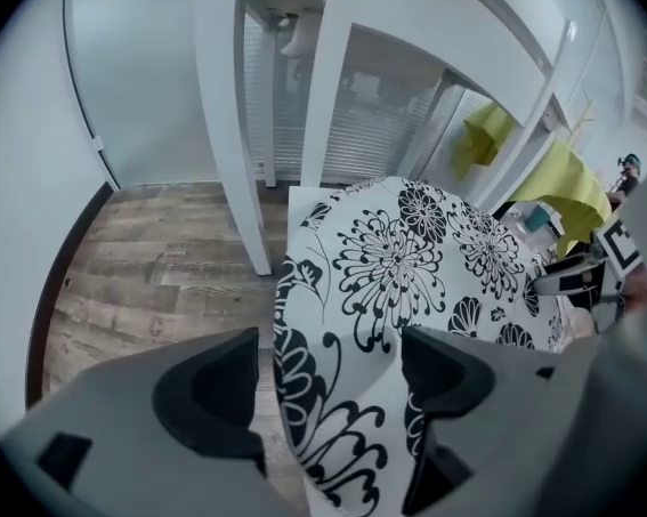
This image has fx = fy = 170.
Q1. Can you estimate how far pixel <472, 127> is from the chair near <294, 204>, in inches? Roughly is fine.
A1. Estimated: 40 in.

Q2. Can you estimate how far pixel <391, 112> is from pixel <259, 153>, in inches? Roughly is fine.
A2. Estimated: 27 in.

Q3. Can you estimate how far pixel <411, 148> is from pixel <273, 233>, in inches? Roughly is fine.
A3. Estimated: 34 in.

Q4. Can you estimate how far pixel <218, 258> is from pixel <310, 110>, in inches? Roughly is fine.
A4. Estimated: 25 in.

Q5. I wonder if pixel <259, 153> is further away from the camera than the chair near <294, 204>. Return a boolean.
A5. True

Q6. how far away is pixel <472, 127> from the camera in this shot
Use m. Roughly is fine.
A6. About 0.53 m.

